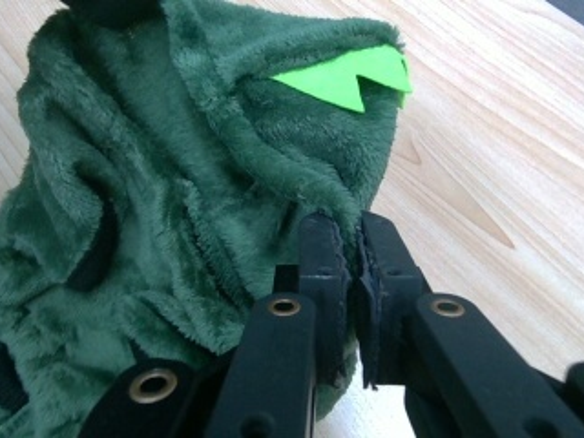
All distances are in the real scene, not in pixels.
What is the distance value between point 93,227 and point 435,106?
21.7 cm

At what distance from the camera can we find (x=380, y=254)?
0.263ft

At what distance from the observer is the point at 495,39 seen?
28.1 cm

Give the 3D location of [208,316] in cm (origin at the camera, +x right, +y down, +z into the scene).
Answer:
(-2.2, 2.6, 10.5)

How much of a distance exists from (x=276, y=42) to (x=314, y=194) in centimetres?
3.6

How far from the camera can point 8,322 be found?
0.448 feet

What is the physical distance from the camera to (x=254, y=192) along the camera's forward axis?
11.2 centimetres

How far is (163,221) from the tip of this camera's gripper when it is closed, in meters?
0.051

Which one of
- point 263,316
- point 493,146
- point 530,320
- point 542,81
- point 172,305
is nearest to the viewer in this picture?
point 263,316

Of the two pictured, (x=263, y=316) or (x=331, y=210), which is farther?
(x=331, y=210)

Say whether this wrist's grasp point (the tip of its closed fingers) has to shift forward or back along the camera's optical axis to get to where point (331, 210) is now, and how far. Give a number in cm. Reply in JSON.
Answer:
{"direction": "back", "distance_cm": 2.3}

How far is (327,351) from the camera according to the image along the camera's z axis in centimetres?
7.8

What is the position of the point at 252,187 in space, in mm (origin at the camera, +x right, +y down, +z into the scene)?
(-11, -9, 113)

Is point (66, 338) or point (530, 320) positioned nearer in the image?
point (66, 338)

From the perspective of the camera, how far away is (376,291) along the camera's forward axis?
77 millimetres

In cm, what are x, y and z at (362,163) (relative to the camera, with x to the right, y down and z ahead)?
(1.6, -1.3, 8.9)

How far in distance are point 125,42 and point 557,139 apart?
253 millimetres

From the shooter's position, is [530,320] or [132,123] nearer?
[132,123]

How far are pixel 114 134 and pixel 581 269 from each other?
9.32 inches

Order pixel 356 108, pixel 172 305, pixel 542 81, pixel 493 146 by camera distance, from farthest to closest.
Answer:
pixel 542 81
pixel 493 146
pixel 172 305
pixel 356 108

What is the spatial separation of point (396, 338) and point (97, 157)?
0.101 metres

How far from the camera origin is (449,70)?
269mm

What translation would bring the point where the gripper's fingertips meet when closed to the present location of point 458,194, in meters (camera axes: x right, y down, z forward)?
(0.085, -0.023, 0.117)

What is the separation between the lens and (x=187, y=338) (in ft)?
0.377

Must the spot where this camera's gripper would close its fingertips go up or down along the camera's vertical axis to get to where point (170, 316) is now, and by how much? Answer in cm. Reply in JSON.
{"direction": "down", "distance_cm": 1.9}

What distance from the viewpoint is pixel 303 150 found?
0.092 meters
